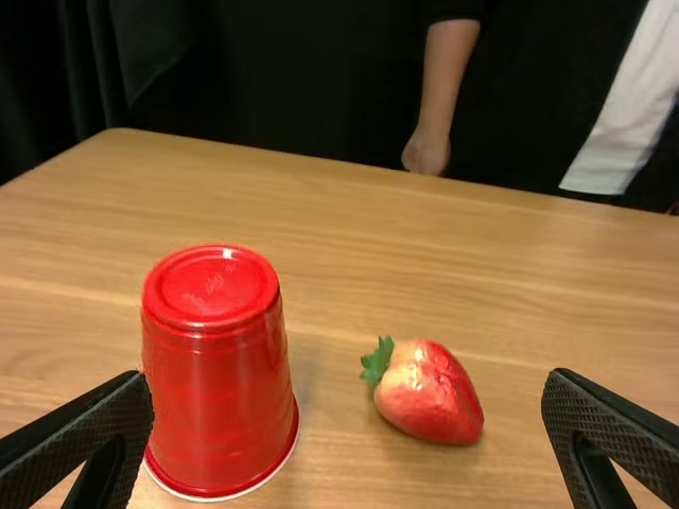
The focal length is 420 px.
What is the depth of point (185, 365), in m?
0.180
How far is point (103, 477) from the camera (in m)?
0.066
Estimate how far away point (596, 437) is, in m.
0.065
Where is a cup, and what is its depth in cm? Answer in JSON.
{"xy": [223, 439], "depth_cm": 20.3}
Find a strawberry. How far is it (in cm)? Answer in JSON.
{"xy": [425, 395], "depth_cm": 24.1}
